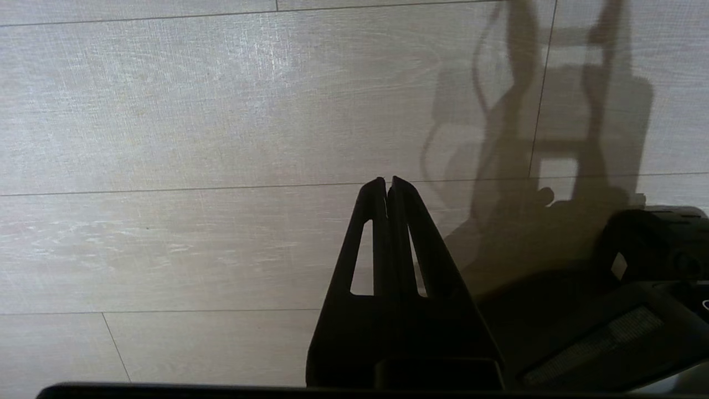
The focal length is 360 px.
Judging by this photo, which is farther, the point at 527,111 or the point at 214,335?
the point at 214,335

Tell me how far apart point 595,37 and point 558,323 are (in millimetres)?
294

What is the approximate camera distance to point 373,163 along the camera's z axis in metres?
0.439

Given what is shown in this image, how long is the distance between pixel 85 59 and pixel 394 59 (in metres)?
0.344

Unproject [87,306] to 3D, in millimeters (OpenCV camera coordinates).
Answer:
(-412, 160, 549)

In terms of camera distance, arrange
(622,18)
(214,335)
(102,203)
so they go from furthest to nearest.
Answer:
(214,335) → (102,203) → (622,18)

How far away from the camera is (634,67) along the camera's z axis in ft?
1.270

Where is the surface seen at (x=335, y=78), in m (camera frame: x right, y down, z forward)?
(-0.023, -0.138, 0.401)

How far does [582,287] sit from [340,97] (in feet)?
1.261

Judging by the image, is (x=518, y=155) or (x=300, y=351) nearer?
(x=518, y=155)

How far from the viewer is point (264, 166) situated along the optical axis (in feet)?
1.457

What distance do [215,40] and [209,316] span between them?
390 millimetres

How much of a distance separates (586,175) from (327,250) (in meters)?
0.337

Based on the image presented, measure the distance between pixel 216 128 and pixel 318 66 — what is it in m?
0.141

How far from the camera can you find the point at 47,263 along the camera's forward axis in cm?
51.8

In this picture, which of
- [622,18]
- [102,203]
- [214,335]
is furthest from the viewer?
[214,335]

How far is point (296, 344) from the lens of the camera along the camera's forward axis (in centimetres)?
56.5

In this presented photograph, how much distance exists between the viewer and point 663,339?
25.6 cm

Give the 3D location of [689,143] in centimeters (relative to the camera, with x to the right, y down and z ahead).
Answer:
(38.8, -6.8, 41.9)

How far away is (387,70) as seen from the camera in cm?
39.6

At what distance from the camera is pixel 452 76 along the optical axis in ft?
1.302

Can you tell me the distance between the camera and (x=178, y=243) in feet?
1.621
